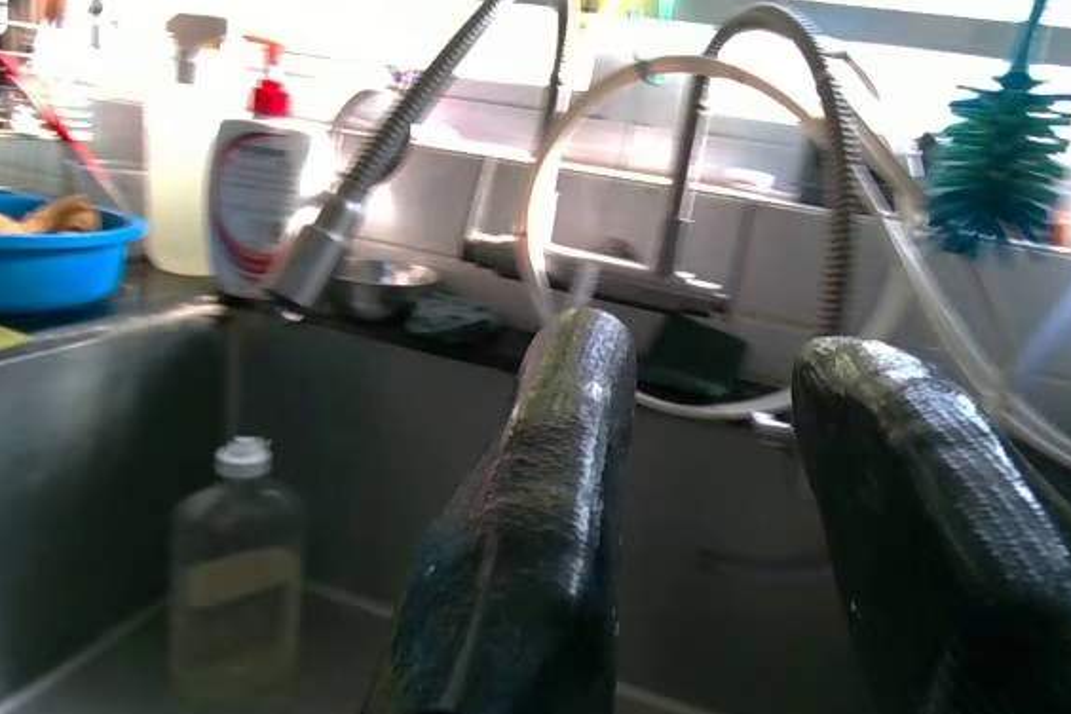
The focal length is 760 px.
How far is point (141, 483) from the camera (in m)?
0.522
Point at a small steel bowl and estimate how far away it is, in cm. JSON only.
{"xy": [369, 289], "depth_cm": 55.0}
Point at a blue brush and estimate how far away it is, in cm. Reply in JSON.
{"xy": [994, 175], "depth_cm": 34.1}
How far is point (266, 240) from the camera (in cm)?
55.8
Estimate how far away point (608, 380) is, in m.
0.084
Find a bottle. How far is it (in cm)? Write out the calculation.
Location: (238, 530)
Edge pixels: (235, 437), (235, 694)
Apparent span = 694 − 437 = 257 px
True span ≈ 17.7 cm
Depth = focal length × true span ÷ apparent span = 760 × 17.7 ÷ 257 = 52.3 cm
